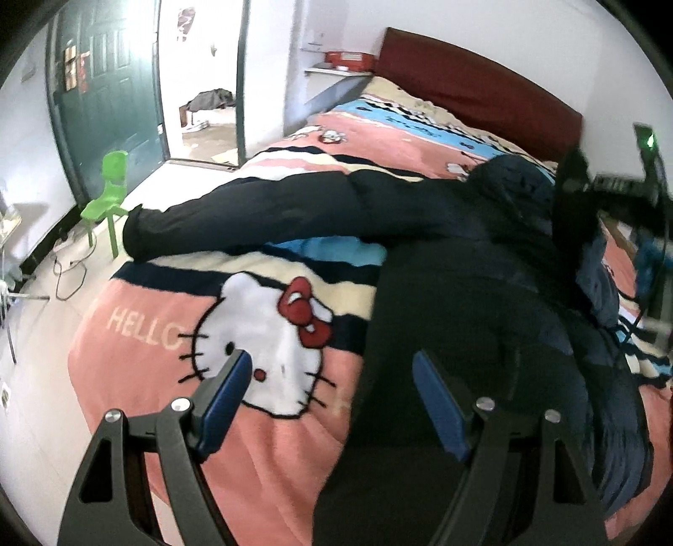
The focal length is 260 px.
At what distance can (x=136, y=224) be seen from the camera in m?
0.247

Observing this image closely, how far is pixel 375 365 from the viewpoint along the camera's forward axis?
193 millimetres

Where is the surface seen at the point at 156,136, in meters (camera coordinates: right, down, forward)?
(-1.219, -1.015, 1.265)

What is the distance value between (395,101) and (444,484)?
1.577 m

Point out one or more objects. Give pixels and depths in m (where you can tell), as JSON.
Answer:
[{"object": "dark padded jacket", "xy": [442, 261], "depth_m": 0.299}, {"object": "bed", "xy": [295, 441], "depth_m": 0.176}, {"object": "pink cartoon-cat blanket", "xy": [177, 294], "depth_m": 0.231}, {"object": "green chair", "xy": [107, 198]}]

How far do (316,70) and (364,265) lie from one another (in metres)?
1.314

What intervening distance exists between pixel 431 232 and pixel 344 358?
0.736 feet

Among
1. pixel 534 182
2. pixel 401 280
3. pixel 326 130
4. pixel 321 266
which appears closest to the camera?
pixel 401 280

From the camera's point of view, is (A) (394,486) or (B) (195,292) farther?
(B) (195,292)

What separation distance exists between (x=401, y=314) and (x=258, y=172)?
1.294 ft

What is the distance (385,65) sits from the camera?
1150 millimetres

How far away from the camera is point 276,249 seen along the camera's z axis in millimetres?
319

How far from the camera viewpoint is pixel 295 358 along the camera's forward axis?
0.209m

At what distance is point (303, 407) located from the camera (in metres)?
0.187

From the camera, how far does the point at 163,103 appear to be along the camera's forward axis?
118.6 centimetres

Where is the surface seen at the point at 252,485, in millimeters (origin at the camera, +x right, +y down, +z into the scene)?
(-62, 157, 148)

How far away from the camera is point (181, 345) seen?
0.661 ft

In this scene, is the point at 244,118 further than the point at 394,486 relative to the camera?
Yes
